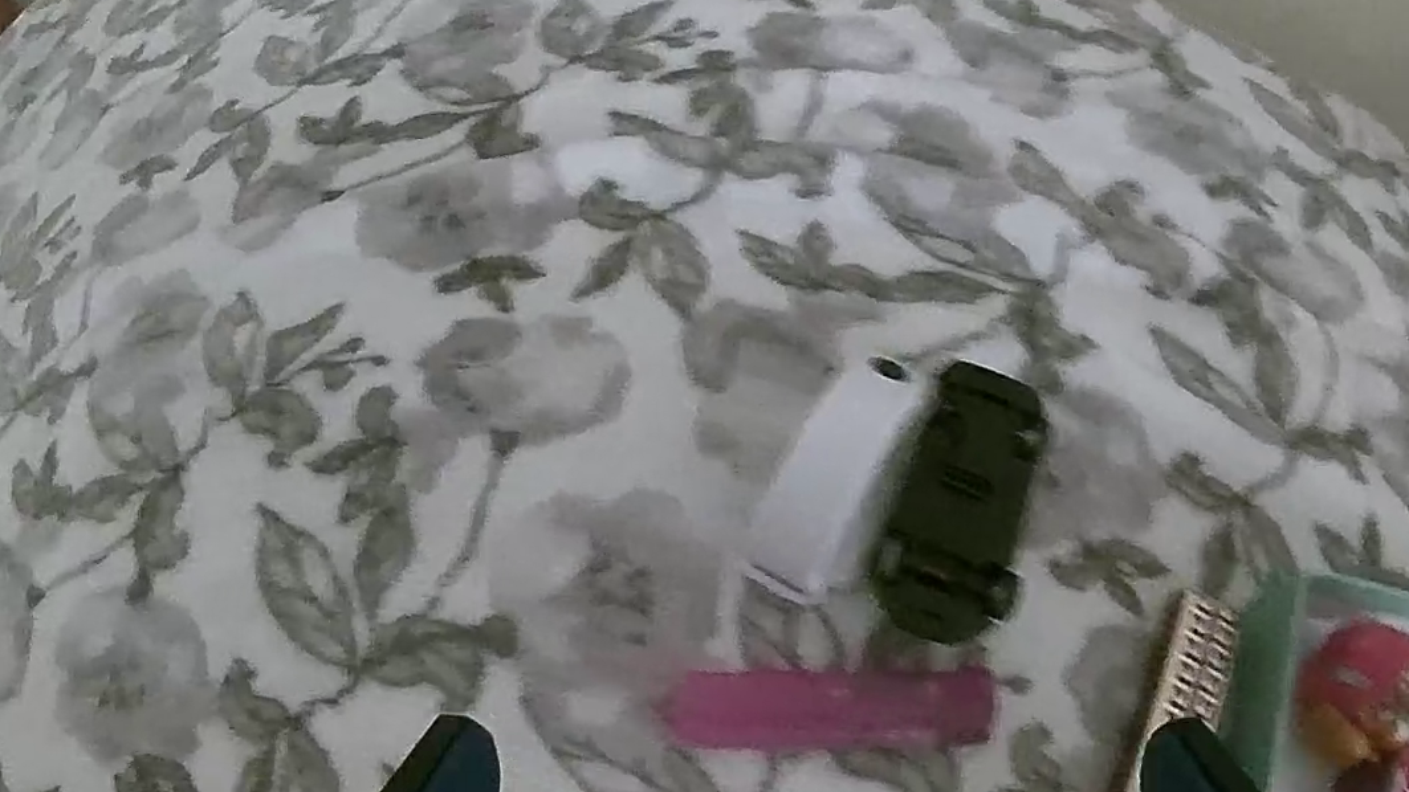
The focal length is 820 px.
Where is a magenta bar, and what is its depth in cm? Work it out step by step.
Position in the image: (833, 709)
Endpoints: (826, 669), (827, 752)
Apparent size = √((827 - 826)² + (752 - 669)²) = 83 px
Actual size ≈ 2.1 cm
Distance = focal length × actual size / apparent size = 820 × 2.1 / 83 = 20.7 cm
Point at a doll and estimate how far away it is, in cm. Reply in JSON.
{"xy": [1381, 742], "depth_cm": 18.3}
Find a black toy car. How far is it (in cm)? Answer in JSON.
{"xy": [958, 503], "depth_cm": 20.6}
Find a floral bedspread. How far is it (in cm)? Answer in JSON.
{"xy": [422, 384], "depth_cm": 22.7}
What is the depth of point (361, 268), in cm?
23.9
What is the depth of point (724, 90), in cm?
28.0
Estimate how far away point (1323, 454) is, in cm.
24.4
